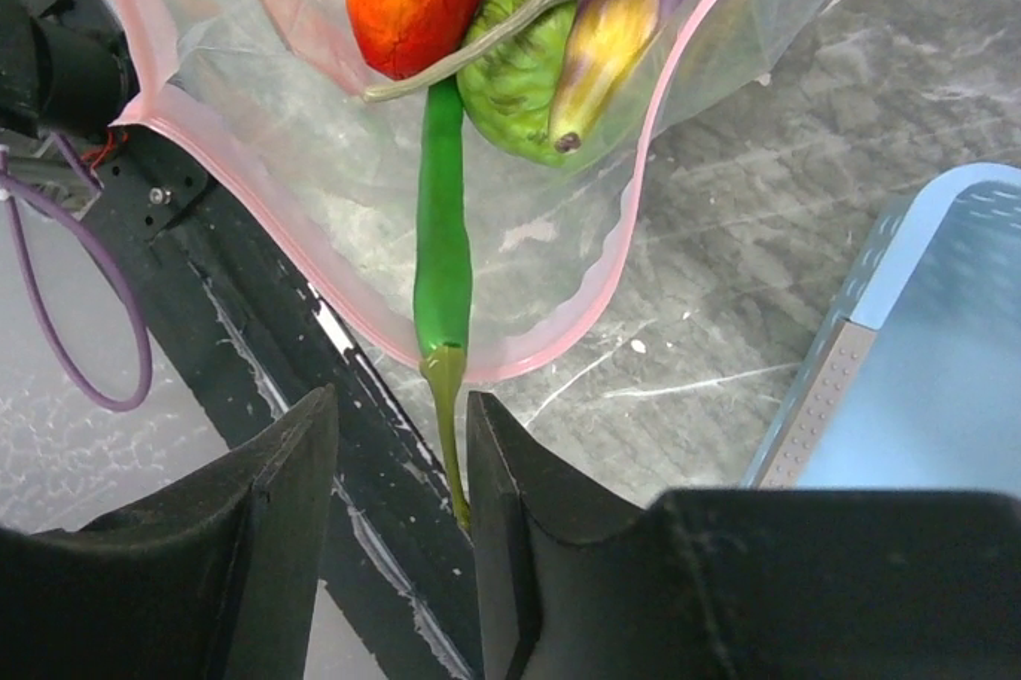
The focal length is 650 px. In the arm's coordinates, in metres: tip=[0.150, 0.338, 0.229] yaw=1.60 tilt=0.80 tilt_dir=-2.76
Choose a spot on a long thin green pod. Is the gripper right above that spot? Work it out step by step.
Long thin green pod: at (445, 270)
Spot straight below the gripper: (554, 305)
Error right in the picture ~ -0.001 m
Error up in the picture ~ 0.028 m
Picture right, in the arm's axes = (cos(yaw), sin(yaw)) = (cos(1.60), sin(1.60)) = (-0.029, 1.000)
Picture up, in the arm's axes = (-sin(yaw), cos(yaw)) = (-1.000, -0.029)
Move = error right * picture right + error up * picture up = -0.001 * (-0.029, 1.000) + 0.028 * (-1.000, -0.029) = (-0.028, -0.002) m
Goal = tip + move = (0.150, 0.338) + (-0.028, -0.002) = (0.122, 0.336) m
Distance to move = sqrt((-0.028)**2 + (-0.002)**2) = 0.028 m
Lined up (within 0.02 m)? 0.028 >= 0.02, so no
